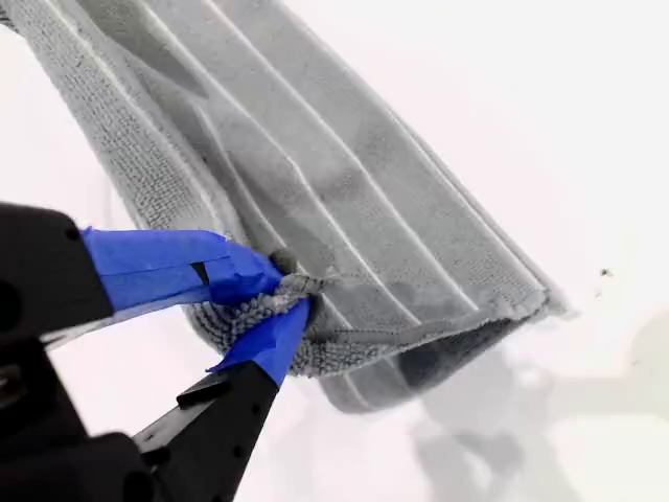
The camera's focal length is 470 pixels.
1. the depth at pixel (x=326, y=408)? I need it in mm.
240 mm.
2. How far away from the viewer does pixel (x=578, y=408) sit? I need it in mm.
179 mm.
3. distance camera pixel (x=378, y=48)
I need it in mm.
200 mm.
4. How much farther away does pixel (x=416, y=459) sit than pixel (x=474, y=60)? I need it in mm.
36 mm.
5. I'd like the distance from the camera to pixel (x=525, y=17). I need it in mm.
173 mm.
